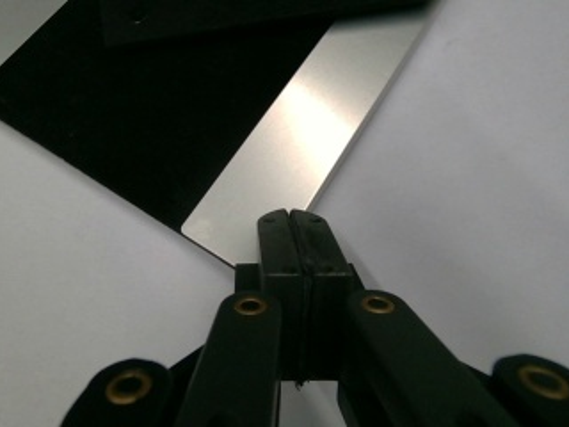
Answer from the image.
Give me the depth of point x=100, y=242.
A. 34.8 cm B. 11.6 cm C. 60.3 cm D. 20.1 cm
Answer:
B
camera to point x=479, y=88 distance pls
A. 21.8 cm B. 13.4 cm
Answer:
B
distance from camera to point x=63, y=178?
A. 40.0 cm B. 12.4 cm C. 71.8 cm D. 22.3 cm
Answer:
B
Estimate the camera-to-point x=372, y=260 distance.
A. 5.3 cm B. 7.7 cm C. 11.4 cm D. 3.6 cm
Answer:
C
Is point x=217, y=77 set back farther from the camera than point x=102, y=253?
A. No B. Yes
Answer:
B
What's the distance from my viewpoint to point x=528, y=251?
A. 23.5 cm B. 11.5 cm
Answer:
B
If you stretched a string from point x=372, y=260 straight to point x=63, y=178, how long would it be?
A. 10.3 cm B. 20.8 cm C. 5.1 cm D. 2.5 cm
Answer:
A
